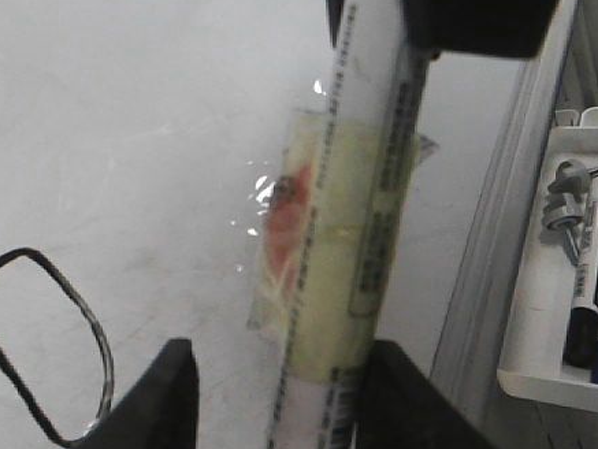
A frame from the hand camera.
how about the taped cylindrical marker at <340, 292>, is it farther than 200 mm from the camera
No.
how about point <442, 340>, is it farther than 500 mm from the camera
No.
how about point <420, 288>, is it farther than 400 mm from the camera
No.
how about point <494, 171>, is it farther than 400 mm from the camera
No.
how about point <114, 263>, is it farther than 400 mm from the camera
No.
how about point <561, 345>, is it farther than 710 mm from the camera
No.
